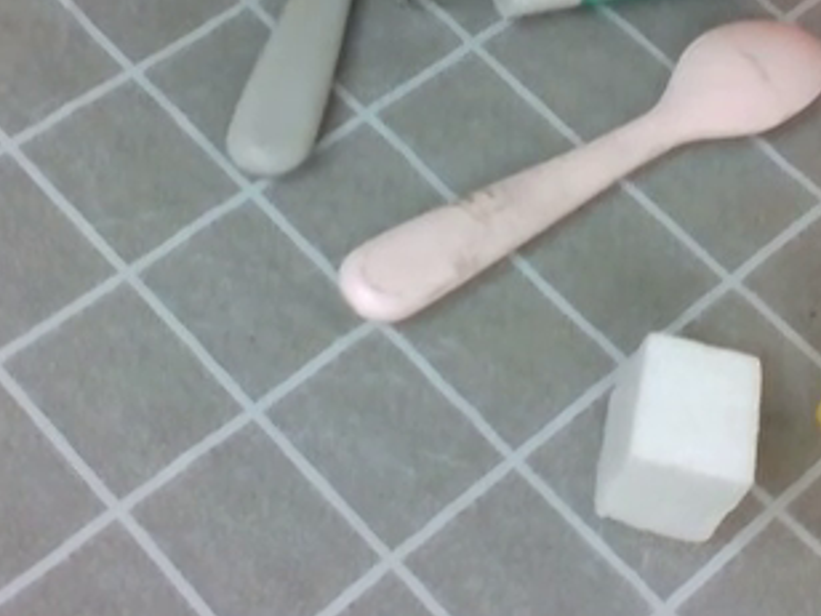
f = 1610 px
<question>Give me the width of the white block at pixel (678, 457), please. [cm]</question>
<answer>~3.4 cm</answer>
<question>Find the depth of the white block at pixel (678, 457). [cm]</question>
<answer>~35.0 cm</answer>
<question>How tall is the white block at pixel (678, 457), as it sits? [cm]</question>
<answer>~3.8 cm</answer>
